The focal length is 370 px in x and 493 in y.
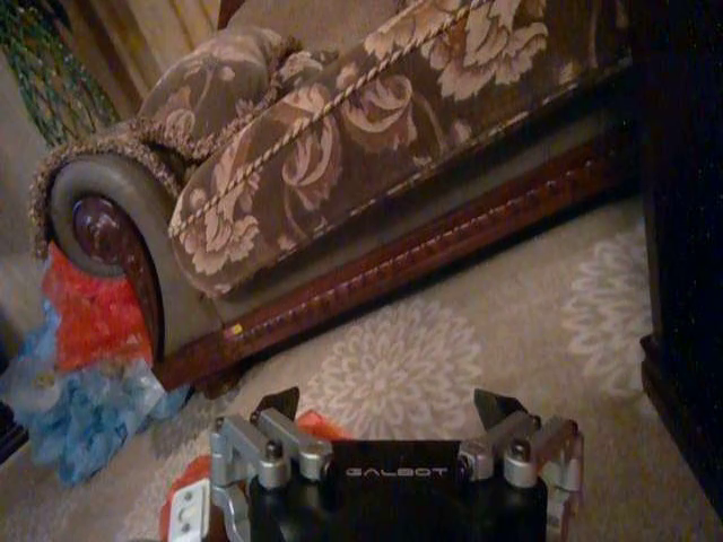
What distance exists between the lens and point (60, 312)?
127.8 cm

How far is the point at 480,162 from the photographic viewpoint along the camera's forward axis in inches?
30.76

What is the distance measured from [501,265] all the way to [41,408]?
136.2 centimetres

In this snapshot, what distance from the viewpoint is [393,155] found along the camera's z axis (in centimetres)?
70.2

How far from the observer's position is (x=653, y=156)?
1.278 feet

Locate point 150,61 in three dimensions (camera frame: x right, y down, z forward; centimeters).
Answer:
(-134.1, -101.6, 228.4)

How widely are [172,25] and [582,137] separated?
95.55 inches

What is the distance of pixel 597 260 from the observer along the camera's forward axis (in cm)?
76.7

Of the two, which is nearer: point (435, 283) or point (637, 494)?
point (637, 494)

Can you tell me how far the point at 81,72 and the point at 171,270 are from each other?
51.76 inches

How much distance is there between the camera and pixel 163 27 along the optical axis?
7.378ft

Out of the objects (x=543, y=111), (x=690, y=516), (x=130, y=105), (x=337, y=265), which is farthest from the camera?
(x=130, y=105)

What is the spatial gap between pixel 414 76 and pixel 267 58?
72.8 cm

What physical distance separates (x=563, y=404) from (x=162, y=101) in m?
0.99

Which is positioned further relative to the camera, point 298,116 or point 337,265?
point 337,265

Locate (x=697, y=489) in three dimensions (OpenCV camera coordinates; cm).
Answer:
(40.5, 19.4, 44.4)

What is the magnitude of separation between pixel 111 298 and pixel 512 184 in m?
1.18

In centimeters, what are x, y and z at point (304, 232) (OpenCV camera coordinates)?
(-12.8, -7.2, 77.7)

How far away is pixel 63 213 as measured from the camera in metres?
0.88

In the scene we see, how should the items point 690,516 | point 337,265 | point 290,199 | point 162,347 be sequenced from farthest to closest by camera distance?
point 162,347
point 337,265
point 290,199
point 690,516

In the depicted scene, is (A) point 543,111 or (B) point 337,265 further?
(B) point 337,265

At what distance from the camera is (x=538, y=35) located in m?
0.62

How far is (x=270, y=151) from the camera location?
29.30 inches
